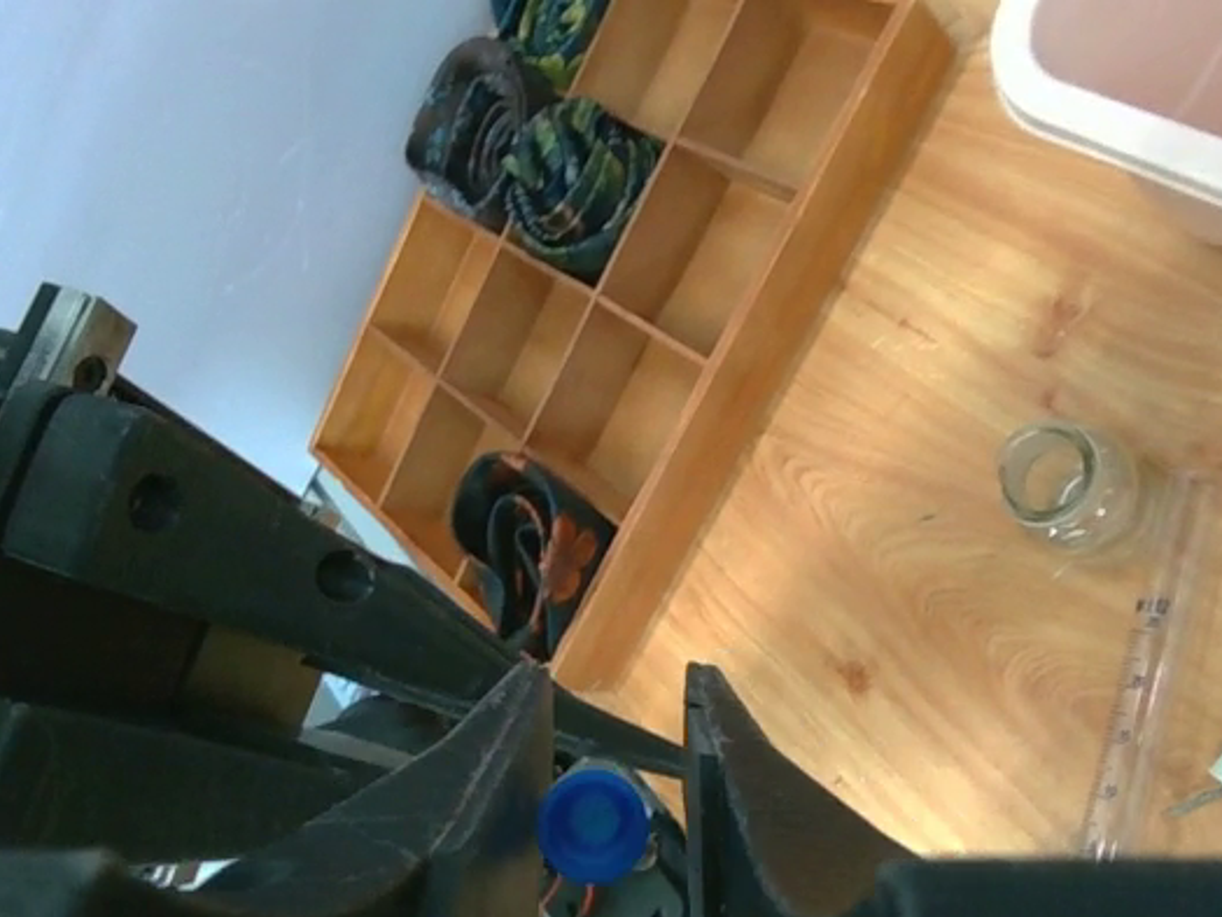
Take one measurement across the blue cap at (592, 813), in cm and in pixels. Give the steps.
True size ≈ 1.6 cm
Edges: (586, 765), (601, 886)
Size in pixels = √((601 - 586)² + (886 - 765)²) = 122 px
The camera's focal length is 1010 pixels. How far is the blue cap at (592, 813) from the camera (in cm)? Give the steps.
Distance = focal length · true size / size in pixels = 1010 · 1.6 / 122 = 13.2 cm
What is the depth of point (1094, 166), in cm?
40.4
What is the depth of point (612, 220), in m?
0.493
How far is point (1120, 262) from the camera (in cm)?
39.4
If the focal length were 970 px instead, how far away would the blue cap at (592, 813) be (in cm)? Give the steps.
Distance = focal length · true size / size in pixels = 970 · 1.6 / 122 = 12.7 cm
